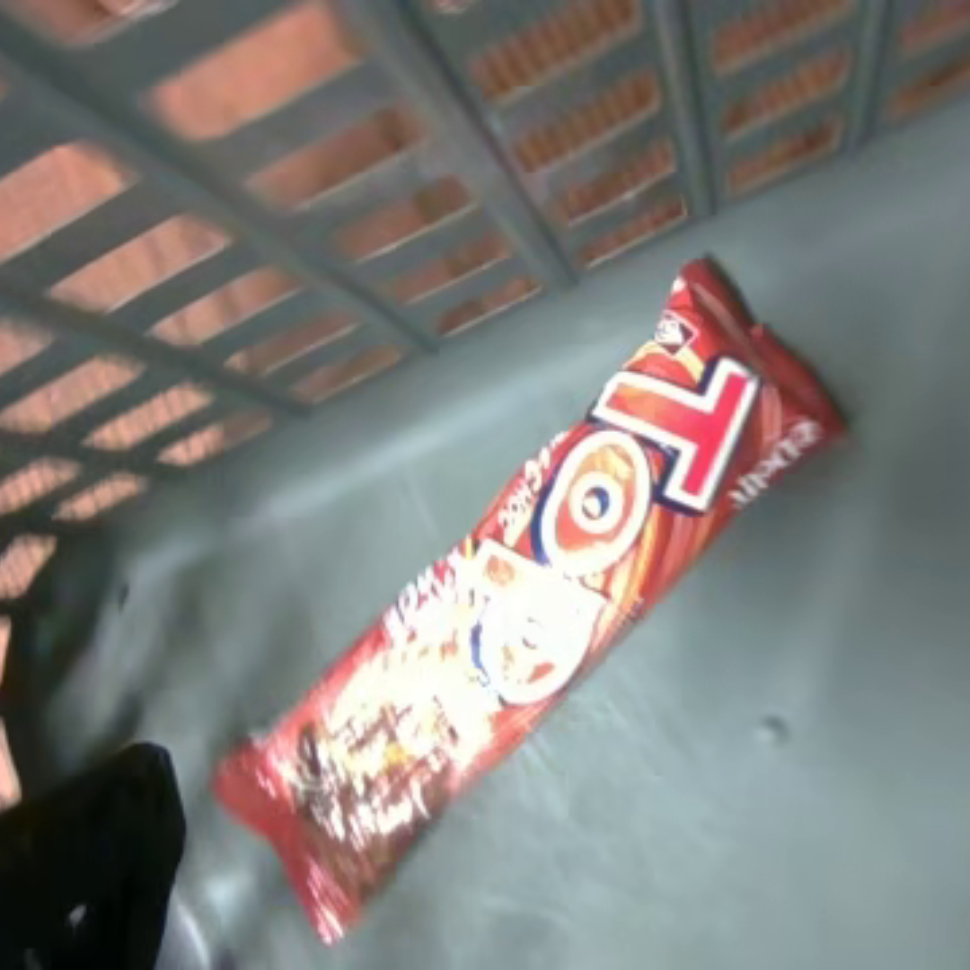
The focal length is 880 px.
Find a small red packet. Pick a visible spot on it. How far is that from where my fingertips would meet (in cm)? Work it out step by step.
Where the fingertips would meet: pixel (565, 796), depth ~ 9.5 cm
Small red packet: pixel (715, 413), depth ~ 20.6 cm
Forward = object depth - fingertip depth = 20.6 - 9.5 = 11.1 cm
Right of the fingertips ~ 3.4 cm
Down from the fingertips ~ -5.1 cm
Total distance = sqrt(forward**2 + right**2 + down**2) = sqrt(11.1**2 + 3.4**2 + (-5.1)**2) = 12.7 cm
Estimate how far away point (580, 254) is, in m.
0.205
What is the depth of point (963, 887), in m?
0.200
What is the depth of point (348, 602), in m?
0.231
